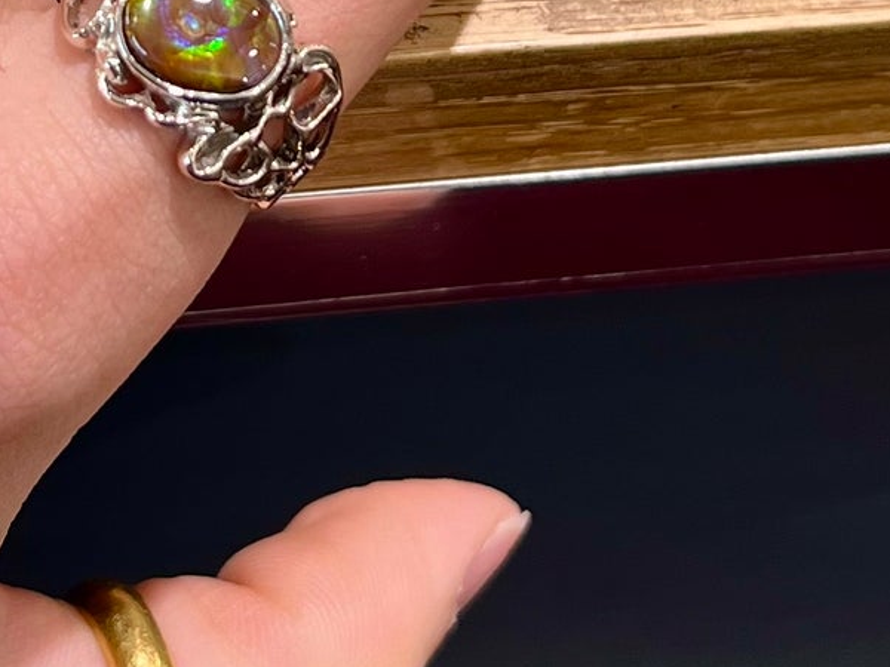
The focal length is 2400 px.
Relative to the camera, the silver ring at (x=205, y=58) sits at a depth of 16.0 cm.
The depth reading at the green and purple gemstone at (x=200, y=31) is 16.1 cm.
